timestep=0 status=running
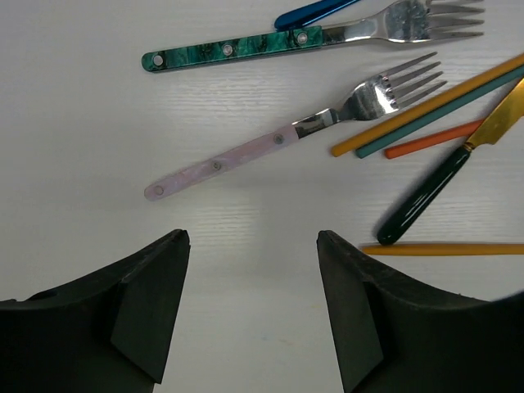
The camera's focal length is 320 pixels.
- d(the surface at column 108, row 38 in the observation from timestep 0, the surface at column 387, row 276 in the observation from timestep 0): 21.9 cm
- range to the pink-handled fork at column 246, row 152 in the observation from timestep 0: 21.8 cm
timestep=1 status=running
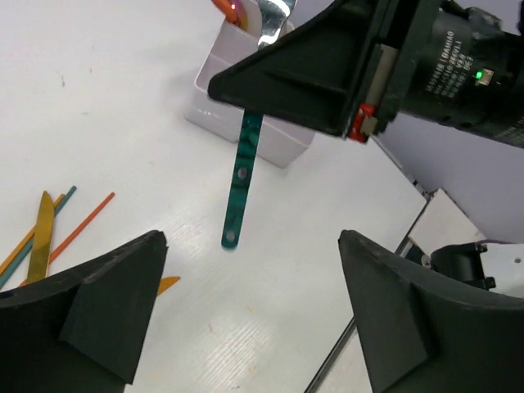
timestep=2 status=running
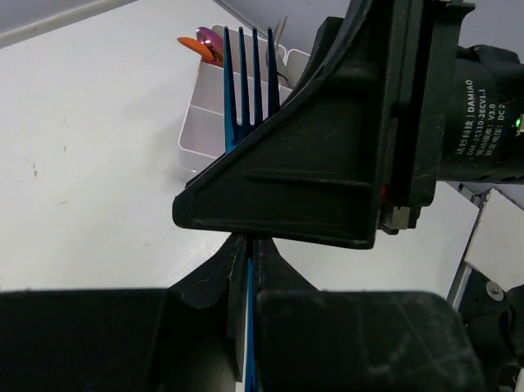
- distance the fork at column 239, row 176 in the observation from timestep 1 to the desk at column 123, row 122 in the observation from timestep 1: 30.6 cm
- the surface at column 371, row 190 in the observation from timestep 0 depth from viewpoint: 21.9 cm
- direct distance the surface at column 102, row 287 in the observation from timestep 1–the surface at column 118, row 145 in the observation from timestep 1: 36.9 cm
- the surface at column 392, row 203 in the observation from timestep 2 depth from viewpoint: 12.6 cm
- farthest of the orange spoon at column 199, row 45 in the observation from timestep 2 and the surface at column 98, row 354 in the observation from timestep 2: the orange spoon at column 199, row 45 in the observation from timestep 2
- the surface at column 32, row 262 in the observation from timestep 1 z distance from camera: 31.6 cm
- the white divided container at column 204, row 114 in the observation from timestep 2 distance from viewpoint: 37.3 cm
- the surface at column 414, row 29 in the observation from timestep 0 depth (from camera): 19.1 cm
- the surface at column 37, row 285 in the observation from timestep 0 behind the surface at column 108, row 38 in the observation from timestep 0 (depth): 5.2 cm
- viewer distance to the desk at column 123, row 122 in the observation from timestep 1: 43.4 cm
